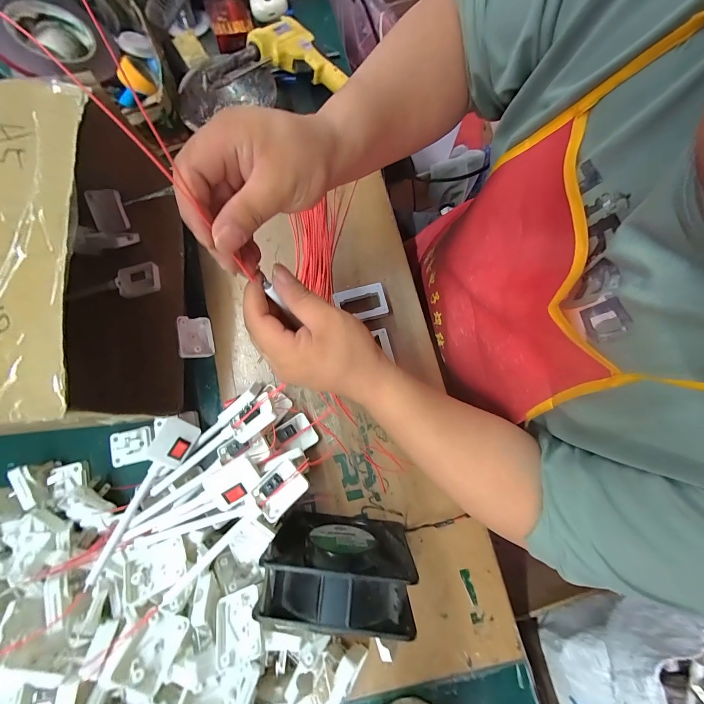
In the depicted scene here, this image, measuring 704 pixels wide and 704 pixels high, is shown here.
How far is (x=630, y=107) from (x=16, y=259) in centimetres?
42.3

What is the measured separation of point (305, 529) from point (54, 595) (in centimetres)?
21.6

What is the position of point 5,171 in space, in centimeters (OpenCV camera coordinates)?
(-27.3, -14.2, 24.3)

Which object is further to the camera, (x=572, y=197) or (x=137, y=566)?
(x=137, y=566)

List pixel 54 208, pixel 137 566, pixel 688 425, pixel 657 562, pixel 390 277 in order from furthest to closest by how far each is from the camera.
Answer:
pixel 390 277
pixel 137 566
pixel 54 208
pixel 657 562
pixel 688 425

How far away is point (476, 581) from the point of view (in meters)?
0.324

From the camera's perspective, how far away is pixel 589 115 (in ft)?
0.664

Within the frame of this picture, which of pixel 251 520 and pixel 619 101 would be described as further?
pixel 251 520

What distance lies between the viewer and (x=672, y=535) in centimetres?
18.3

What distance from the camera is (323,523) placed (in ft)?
1.025

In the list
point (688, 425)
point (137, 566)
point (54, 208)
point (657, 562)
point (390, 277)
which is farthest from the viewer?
point (390, 277)

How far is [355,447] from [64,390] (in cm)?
26.1

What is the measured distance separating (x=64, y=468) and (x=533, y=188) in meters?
0.555

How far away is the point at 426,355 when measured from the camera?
363 mm

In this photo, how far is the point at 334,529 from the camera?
300mm

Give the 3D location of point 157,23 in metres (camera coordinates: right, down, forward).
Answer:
(-0.263, -0.443, 0.418)

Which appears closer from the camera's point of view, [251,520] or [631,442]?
[631,442]

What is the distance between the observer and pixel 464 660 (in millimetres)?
311

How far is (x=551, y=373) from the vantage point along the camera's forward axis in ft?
0.804

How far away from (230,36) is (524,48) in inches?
15.96

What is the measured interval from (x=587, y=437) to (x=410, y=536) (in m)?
0.199

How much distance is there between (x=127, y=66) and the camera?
38.4cm

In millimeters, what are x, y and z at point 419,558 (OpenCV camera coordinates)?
(71, 218, 326)
